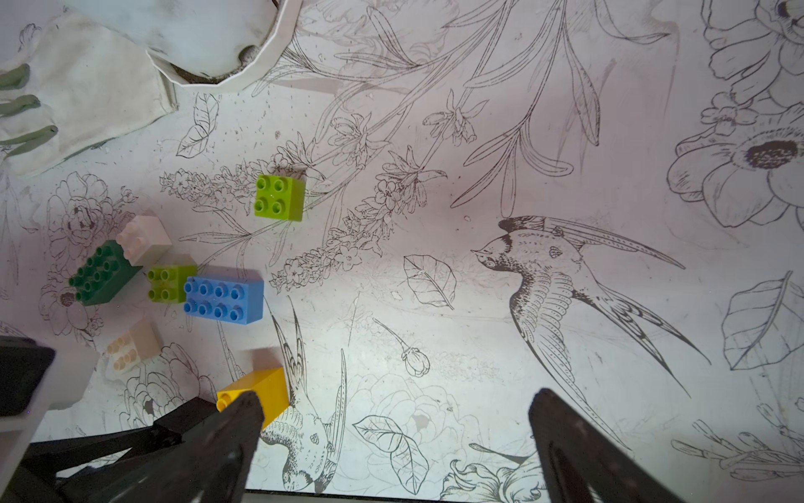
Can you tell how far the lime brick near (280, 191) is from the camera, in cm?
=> Approx. 21.6 centimeters
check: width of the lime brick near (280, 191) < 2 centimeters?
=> No
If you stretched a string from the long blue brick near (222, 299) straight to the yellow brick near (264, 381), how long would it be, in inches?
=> Approx. 2.8 inches
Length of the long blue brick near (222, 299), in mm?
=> Approx. 67 millimeters
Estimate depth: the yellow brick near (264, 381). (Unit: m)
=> Approx. 0.223 meters
